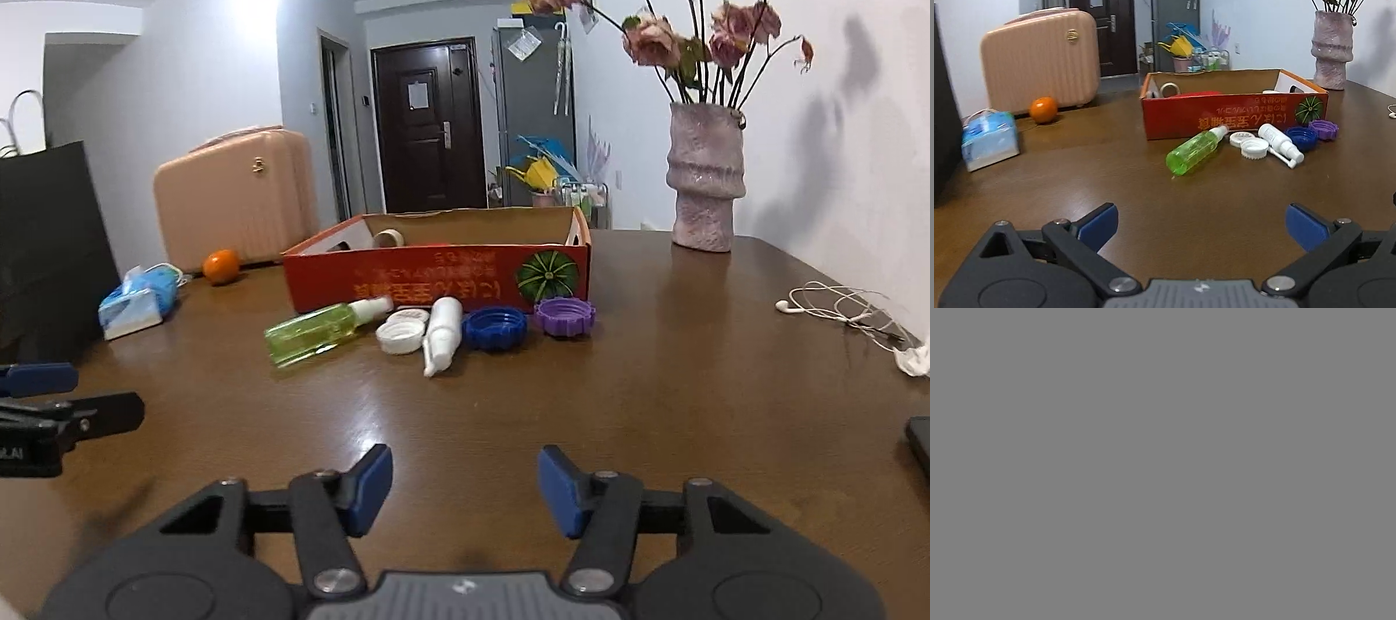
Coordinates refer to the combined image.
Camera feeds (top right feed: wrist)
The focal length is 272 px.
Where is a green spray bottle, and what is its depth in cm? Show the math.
Pixel: (1195, 150)
Opposite edges: (1191, 138), (1205, 158)
Apparent span = sqrt((1205 - 1191)**2 + (158 - 138)**2) = 24 px
Actual span ~ 3.3 cm
Distance = focal length * actual span / apparent span = 272 * 3.3 / 24 = 37.4 cm
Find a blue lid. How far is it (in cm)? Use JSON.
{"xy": [1302, 137], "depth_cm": 38.8}
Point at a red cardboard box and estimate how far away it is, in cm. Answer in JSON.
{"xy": [1234, 117], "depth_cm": 44.1}
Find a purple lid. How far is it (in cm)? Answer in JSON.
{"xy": [1323, 128], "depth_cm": 42.6}
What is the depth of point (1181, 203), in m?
0.294
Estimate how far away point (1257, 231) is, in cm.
25.1
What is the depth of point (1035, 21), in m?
0.496
